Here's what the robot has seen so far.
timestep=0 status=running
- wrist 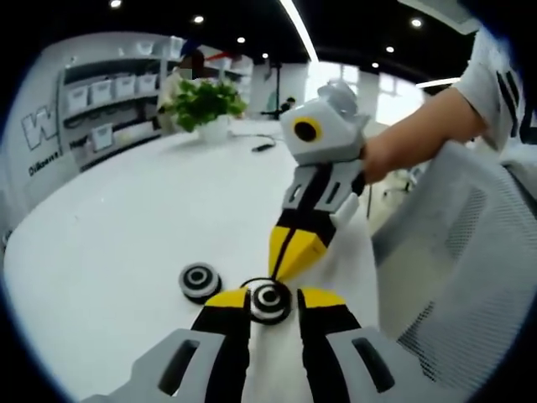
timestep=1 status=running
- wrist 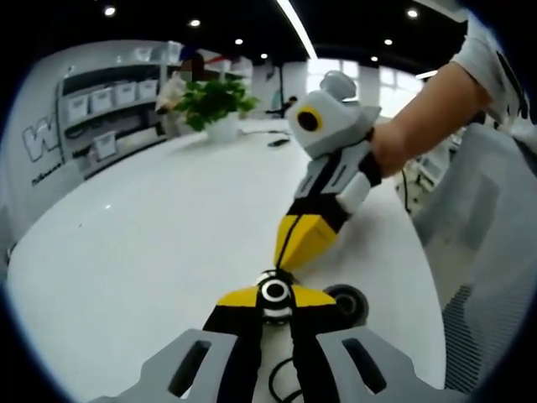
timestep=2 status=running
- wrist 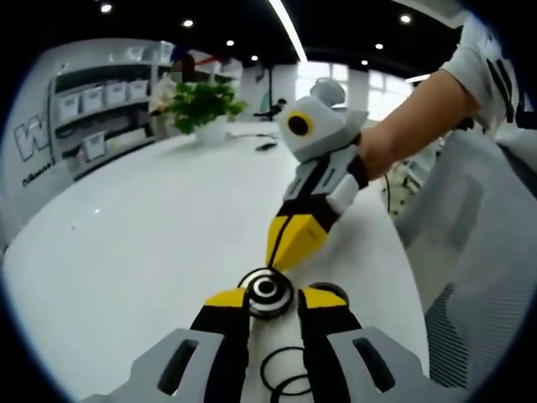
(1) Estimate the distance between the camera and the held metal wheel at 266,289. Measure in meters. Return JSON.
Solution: {"estimate_m": 0.134}
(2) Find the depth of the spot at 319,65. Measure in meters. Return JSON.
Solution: {"estimate_m": 3.730}
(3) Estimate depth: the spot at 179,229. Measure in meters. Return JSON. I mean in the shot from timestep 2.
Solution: {"estimate_m": 0.228}
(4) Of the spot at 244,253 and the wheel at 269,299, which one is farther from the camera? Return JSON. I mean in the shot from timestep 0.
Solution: {"estimate": "spot at 244,253"}
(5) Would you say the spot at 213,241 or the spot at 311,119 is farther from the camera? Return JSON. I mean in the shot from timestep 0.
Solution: {"estimate": "spot at 213,241"}
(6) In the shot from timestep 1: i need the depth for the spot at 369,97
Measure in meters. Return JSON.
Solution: {"estimate_m": 3.638}
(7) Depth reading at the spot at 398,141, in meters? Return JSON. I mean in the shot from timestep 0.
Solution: {"estimate_m": 0.192}
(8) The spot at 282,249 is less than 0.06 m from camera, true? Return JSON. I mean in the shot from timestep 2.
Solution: {"estimate": false}
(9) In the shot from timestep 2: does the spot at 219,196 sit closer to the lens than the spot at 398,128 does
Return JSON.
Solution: {"estimate": false}
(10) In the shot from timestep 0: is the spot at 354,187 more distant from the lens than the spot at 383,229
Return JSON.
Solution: {"estimate": false}
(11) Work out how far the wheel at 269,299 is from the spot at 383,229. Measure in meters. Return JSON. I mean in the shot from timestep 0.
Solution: {"estimate_m": 0.221}
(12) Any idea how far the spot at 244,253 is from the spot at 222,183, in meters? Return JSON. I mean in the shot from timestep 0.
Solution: {"estimate_m": 0.214}
